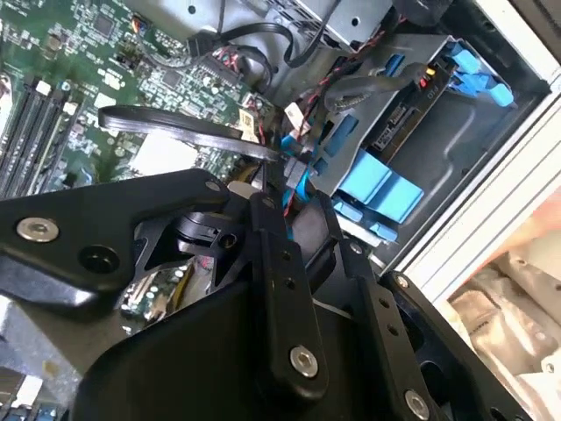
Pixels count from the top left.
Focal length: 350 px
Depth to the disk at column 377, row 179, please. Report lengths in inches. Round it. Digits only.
8
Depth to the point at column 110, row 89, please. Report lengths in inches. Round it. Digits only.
11
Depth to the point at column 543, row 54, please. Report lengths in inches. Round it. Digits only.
7
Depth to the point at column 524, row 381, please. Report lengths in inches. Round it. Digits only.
23
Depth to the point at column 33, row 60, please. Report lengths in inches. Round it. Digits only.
10
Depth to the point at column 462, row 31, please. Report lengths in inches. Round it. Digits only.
7
